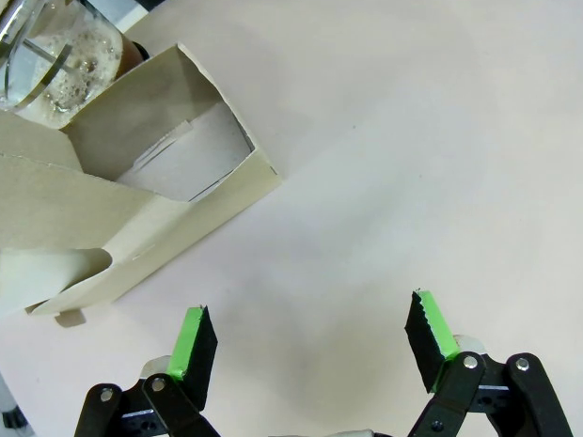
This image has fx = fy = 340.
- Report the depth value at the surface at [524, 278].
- 0.215 meters.
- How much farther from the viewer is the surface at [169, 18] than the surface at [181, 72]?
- 0.066 meters.
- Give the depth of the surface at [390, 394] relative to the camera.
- 0.224 meters.
